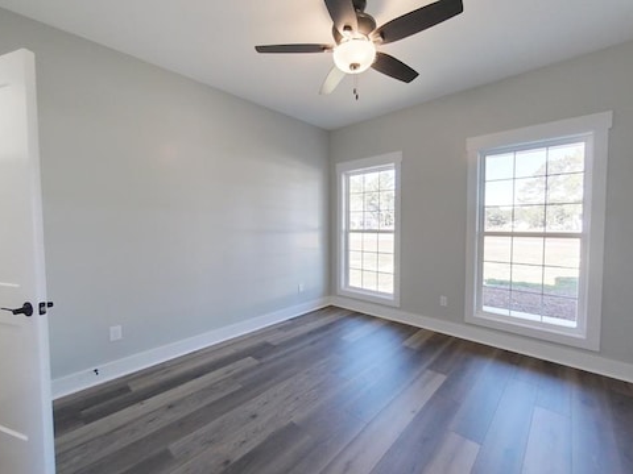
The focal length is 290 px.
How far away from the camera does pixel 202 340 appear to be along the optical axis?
3042 millimetres

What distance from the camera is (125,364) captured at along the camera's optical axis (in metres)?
2.56

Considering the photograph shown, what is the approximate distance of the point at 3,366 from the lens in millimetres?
1509

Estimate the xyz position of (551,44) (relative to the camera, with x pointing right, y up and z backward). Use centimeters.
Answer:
(186, 152, -222)

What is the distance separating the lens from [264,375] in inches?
96.9

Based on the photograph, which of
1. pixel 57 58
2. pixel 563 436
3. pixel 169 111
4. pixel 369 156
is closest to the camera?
pixel 563 436

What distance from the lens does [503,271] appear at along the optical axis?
296cm

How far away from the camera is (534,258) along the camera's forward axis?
2.75 m

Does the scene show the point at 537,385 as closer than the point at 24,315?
No

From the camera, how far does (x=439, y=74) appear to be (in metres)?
2.72

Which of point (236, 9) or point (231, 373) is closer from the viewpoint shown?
point (236, 9)

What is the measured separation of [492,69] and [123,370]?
420 cm

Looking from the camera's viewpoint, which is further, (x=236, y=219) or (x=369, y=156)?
(x=369, y=156)

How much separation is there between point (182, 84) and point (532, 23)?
9.59 ft

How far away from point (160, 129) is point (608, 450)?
3915 mm

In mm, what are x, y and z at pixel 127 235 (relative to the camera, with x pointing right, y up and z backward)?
(-1601, 16, -2557)

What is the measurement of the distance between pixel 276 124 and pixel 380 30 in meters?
2.19

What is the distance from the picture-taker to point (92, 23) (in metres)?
2.15

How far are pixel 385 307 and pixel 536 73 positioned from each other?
9.72 ft

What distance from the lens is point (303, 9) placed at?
1925 millimetres

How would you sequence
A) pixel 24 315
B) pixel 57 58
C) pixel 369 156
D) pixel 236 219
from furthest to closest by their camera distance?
pixel 369 156, pixel 236 219, pixel 57 58, pixel 24 315

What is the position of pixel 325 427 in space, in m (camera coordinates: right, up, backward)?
(0.06, -1.20, -1.83)

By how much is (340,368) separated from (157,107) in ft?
9.36
